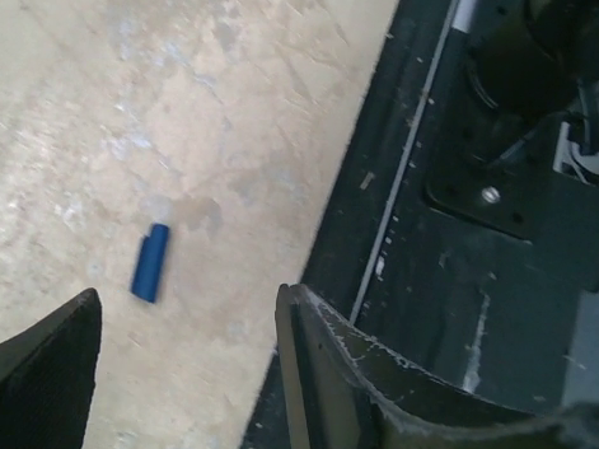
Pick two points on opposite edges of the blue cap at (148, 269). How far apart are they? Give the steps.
Physical size ≈ 4.1 cm
Endpoints: (143, 299), (157, 222)
Size in the image = √((157 − 143)² + (299 − 222)²) = 78 px
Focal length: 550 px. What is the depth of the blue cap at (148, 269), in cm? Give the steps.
Distance = focal length × physical size / size in the image = 550 × 4.1 / 78 = 28.9 cm
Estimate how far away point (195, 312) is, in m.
0.289
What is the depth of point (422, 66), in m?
0.354
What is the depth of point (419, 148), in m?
0.330
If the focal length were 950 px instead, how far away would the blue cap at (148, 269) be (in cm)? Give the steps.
Distance = focal length × physical size / size in the image = 950 × 4.1 / 78 = 49.9 cm
